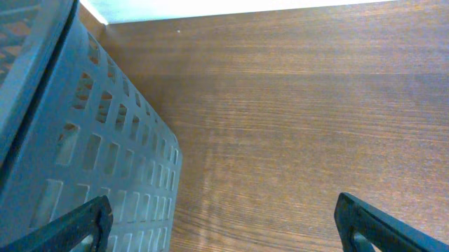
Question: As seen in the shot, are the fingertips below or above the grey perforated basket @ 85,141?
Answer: below

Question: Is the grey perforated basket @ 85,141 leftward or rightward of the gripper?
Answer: left

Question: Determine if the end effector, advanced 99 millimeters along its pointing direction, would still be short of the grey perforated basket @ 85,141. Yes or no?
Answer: no

